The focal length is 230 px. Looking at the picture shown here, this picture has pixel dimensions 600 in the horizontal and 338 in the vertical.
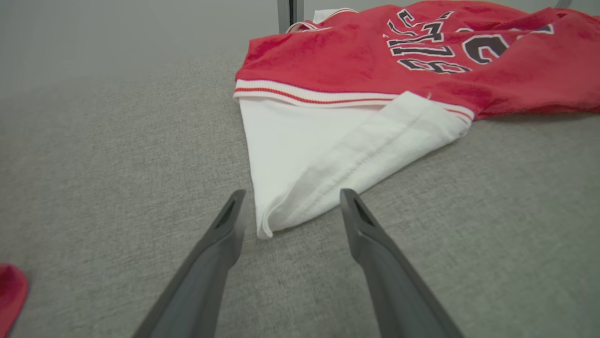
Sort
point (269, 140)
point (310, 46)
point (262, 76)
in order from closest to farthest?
point (269, 140) → point (262, 76) → point (310, 46)

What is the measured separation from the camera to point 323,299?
9.5 cm

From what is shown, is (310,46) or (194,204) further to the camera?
(310,46)

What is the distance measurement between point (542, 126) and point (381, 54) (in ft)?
0.443

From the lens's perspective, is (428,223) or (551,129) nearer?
(428,223)

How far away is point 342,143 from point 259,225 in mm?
58

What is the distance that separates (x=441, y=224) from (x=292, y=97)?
0.119 m

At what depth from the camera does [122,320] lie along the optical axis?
88 millimetres

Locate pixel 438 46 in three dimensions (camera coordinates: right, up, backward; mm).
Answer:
(134, 129, -214)

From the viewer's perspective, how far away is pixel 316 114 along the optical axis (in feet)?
0.502

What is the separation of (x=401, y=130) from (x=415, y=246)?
0.060 metres

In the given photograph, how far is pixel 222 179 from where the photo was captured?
12.9cm

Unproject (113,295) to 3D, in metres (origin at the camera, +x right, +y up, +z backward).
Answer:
(-0.079, -0.049, -0.093)

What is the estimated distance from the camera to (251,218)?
0.376 feet

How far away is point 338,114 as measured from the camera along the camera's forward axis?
152mm

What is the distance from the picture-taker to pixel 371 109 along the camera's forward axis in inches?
6.01

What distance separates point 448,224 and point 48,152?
258 millimetres

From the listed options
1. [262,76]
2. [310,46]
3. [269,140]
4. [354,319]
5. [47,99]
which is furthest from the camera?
[47,99]

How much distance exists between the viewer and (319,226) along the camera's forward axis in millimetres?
113

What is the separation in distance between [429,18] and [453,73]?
137 millimetres

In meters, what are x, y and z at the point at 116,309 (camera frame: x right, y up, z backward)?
(-0.075, -0.053, -0.090)

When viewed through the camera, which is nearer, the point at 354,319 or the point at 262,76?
the point at 354,319

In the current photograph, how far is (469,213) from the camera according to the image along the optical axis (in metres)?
0.118
